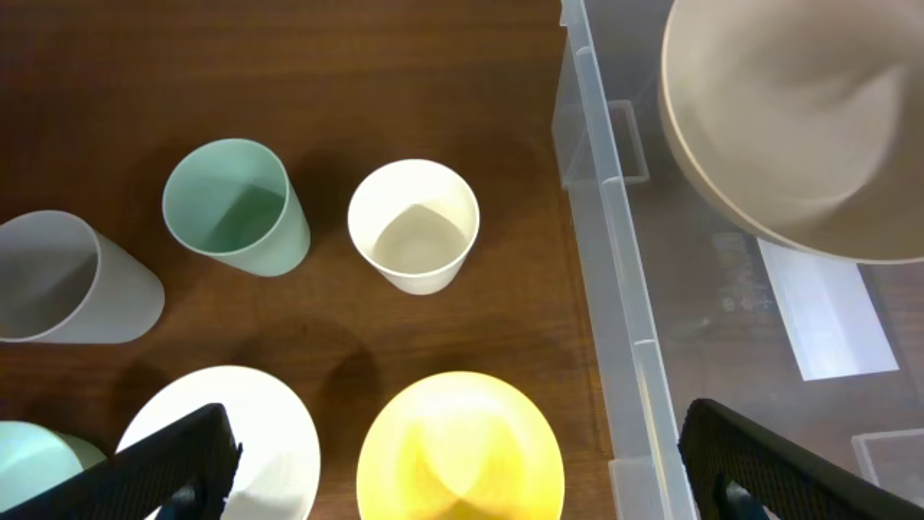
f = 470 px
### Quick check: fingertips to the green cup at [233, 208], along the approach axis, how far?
25.1cm.

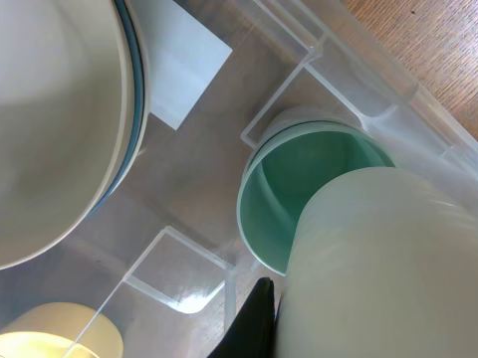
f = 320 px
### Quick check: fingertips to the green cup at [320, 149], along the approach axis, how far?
15.2cm.

